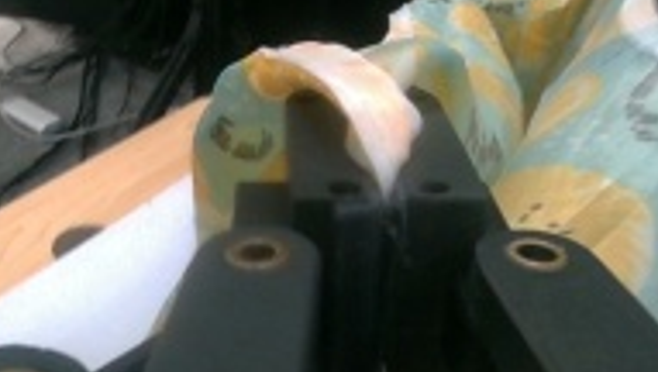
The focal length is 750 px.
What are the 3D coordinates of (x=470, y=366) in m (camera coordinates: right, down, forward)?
(0.016, 0.021, 0.087)

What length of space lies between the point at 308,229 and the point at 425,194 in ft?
0.05

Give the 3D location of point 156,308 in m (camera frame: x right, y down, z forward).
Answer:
(-0.115, 0.081, 0.489)

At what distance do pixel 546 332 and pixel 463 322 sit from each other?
0.02 metres

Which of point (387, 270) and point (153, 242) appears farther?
point (153, 242)

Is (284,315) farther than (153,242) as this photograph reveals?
No

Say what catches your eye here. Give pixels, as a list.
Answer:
- bag (642, 146)

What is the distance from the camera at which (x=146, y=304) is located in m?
0.49

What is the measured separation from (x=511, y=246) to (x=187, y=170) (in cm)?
58.7

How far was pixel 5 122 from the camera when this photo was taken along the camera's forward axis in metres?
1.78

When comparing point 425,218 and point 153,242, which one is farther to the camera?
point 153,242

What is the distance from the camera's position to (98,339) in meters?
0.46

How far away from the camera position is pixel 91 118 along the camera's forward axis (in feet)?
5.88

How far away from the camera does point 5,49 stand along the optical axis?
81.16 inches

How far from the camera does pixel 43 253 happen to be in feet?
1.79

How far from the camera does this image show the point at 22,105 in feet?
5.87

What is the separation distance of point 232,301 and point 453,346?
1.22 inches

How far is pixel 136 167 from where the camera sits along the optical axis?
65.2 cm
